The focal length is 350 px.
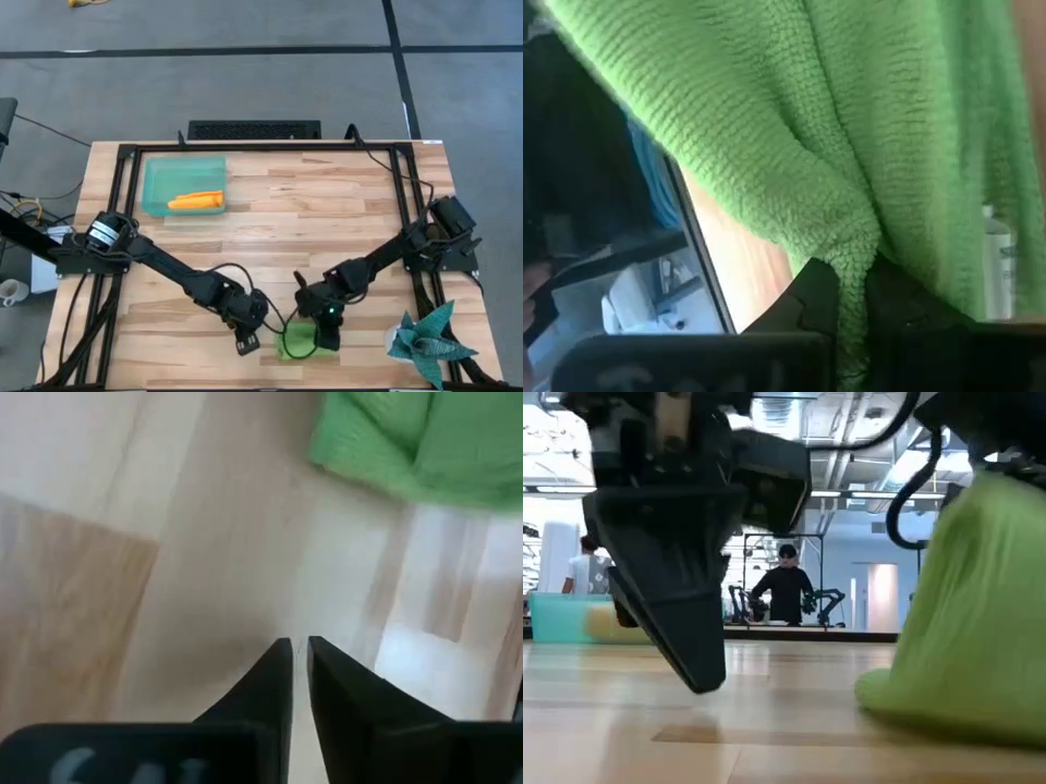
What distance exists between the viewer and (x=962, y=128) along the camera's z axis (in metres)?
0.083

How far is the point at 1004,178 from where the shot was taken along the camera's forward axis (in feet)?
0.279

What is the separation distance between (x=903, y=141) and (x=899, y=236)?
0.084 ft

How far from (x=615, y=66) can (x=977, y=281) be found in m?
0.108

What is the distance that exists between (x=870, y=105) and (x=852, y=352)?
0.064 metres

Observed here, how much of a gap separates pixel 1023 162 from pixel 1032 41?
0.088ft

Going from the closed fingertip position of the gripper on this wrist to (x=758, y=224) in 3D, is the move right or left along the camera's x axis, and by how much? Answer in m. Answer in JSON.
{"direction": "left", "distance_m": 0.023}

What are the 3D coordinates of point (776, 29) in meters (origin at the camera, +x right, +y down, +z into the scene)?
(-0.002, -0.047, 0.099)

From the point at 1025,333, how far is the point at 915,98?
6.6cm

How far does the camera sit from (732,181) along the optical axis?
0.315 ft

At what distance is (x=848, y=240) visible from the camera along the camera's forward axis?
91mm

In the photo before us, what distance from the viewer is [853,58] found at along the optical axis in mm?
96

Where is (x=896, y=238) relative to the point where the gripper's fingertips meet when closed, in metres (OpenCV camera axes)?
(0.015, -0.008, -0.014)

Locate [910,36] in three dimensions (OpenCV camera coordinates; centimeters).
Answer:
(3.1, -3.9, 8.5)

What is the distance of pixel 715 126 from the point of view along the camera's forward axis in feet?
0.312

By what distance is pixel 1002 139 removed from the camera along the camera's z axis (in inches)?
3.26

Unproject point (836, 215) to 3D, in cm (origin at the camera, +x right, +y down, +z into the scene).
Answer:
(1.4, 0.5, 9.2)

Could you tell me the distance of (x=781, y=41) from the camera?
99 millimetres

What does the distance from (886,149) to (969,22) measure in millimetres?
35

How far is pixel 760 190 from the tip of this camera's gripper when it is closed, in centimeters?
3.3

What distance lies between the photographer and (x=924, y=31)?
8.2 centimetres
